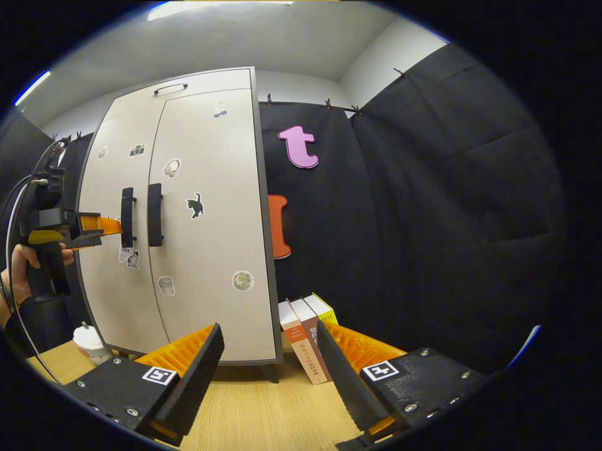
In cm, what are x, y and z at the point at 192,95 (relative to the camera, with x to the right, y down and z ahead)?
(-27.8, -42.1, 38.4)

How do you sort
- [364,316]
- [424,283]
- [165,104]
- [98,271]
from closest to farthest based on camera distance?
1. [98,271]
2. [165,104]
3. [424,283]
4. [364,316]

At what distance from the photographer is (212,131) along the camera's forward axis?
1.252 ft

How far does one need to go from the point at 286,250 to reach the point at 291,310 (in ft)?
1.31

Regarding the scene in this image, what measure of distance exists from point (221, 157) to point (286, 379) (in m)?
0.68

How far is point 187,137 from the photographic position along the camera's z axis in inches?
14.44

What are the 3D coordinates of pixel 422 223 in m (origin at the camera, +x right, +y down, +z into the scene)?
(0.488, -0.010, 0.695)

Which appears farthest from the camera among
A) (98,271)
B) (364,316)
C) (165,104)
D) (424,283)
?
(364,316)

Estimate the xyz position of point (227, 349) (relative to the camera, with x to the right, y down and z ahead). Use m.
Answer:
(-0.150, 0.316, 0.345)

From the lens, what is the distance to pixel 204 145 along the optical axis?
0.37 m

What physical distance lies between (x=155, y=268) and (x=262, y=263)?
9.07 inches

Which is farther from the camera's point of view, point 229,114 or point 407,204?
point 407,204

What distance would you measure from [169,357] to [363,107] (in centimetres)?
135.4

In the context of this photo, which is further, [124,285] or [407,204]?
[407,204]

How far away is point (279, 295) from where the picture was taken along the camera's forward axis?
806mm

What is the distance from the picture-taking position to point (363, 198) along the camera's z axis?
932 millimetres

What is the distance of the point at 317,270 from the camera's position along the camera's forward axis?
2.783 ft

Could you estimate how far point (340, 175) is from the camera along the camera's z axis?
935 mm

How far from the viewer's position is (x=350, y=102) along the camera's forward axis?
1613 mm

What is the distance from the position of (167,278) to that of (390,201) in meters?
0.90

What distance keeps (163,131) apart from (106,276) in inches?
17.22

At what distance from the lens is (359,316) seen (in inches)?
33.21

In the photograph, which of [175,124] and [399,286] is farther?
[399,286]
